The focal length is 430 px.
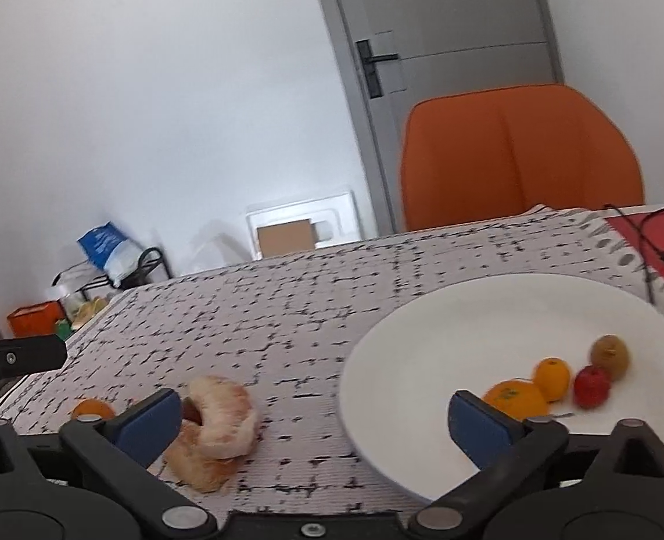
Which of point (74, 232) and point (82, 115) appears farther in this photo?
point (74, 232)

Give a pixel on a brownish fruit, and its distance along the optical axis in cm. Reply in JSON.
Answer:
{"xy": [610, 354], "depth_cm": 21.2}

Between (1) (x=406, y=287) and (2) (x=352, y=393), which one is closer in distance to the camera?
(2) (x=352, y=393)

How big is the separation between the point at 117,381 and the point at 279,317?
0.562 feet

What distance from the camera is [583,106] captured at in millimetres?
700

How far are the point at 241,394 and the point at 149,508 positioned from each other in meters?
0.235

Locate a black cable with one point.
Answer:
(650, 237)

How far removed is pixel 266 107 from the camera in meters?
1.692

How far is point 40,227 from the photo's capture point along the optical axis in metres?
2.025

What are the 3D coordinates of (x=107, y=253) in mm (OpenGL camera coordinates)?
(-1038, 87, -1826)

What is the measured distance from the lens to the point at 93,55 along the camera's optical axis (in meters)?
1.645

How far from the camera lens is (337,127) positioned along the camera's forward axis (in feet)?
5.537

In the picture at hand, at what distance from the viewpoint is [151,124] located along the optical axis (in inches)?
69.65

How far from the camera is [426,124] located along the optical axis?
74.2 cm

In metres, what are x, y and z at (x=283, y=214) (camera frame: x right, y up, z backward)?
(-0.205, 0.240, -1.845)

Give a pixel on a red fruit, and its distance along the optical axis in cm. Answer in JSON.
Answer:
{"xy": [592, 385], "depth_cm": 20.3}

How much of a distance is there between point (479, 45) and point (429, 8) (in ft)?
0.799

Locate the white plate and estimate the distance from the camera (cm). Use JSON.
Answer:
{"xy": [429, 347], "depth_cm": 28.8}

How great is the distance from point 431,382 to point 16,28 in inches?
101.43

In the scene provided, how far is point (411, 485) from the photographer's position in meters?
0.165

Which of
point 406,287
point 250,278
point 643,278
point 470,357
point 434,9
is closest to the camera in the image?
point 470,357
